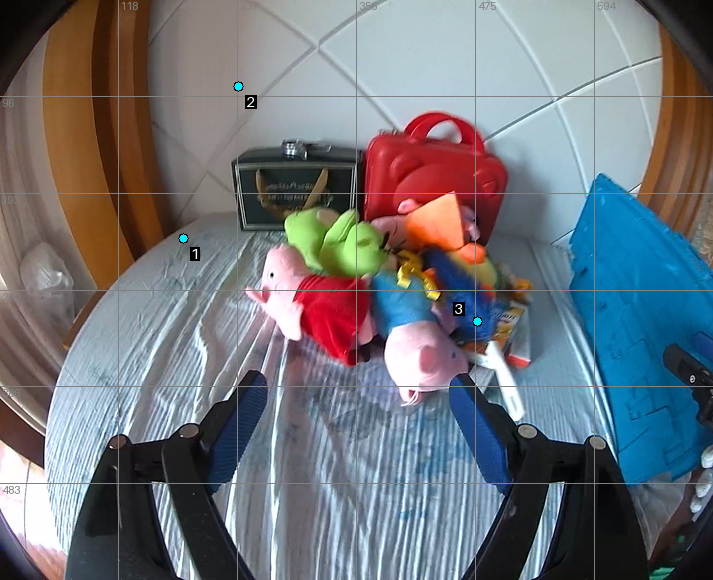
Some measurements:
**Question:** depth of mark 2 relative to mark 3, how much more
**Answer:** 14.7 cm

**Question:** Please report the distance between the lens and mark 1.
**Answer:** 56.1 cm

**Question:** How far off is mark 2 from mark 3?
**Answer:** 66.9 cm

